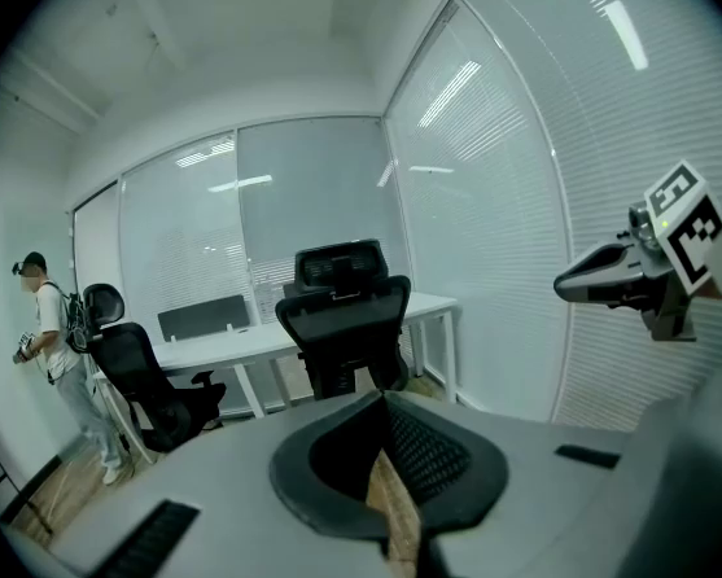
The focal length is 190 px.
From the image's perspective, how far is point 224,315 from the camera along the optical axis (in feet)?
4.57

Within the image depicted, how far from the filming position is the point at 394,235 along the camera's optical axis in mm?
1614

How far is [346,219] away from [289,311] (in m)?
1.06

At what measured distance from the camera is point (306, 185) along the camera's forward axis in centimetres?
145.6

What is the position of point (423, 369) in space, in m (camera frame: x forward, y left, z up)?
(1.716, -0.585, -0.777)

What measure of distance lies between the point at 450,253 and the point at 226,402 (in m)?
2.17

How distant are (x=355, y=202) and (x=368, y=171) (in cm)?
31.7

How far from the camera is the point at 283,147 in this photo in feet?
4.57

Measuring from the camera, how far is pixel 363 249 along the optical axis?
681 millimetres

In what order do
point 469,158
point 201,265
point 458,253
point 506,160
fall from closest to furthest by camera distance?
point 506,160 < point 469,158 < point 458,253 < point 201,265

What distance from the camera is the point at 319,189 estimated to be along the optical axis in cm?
147.8

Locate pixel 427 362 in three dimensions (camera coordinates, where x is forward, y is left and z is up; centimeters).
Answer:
(172.2, -62.3, -70.1)

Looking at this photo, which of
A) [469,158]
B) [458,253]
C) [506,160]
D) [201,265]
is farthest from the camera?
[201,265]

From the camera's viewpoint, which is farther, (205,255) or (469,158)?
(205,255)

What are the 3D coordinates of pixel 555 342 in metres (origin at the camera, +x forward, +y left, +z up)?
(0.522, -0.732, -0.202)

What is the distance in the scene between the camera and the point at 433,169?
3.460ft

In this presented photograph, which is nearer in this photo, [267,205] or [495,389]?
[495,389]

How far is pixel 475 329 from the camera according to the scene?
0.98m

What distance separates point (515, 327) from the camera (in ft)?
2.34

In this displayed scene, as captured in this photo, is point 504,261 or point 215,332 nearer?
point 504,261

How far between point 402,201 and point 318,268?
3.915 ft

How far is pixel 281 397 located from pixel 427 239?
66.84 inches

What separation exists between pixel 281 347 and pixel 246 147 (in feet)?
5.37
